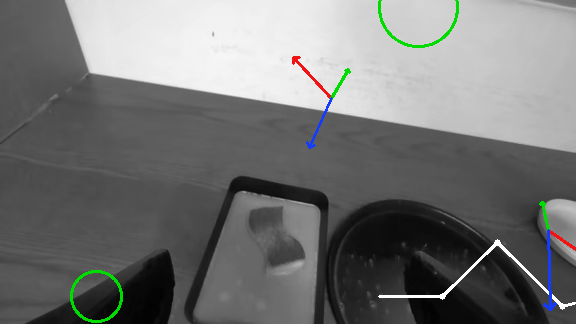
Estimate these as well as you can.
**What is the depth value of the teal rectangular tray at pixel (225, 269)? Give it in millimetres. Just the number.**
461

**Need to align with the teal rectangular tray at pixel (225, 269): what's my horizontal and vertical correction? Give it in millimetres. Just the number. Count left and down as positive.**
[+103, +283]

